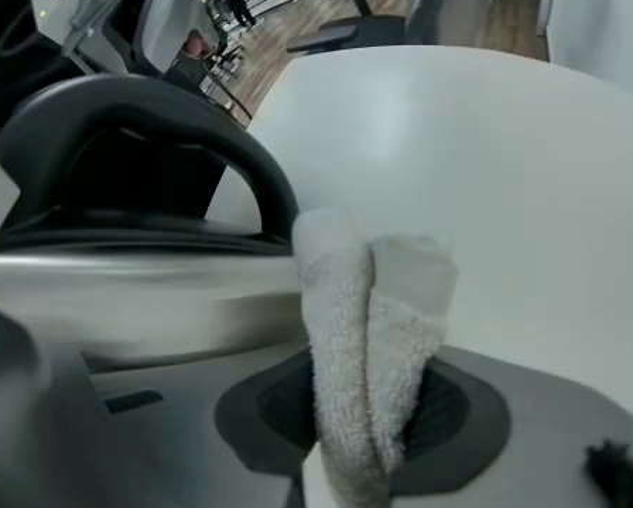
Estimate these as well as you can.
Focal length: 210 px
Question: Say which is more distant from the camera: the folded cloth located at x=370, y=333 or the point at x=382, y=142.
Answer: point at x=382, y=142

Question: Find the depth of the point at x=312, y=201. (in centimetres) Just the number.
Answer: 21.6

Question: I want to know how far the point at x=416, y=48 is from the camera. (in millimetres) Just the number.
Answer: 170

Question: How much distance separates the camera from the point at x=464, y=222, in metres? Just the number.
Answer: 0.132

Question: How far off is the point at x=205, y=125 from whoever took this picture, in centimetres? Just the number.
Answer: 8.7

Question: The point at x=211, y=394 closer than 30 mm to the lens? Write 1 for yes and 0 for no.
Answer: 0

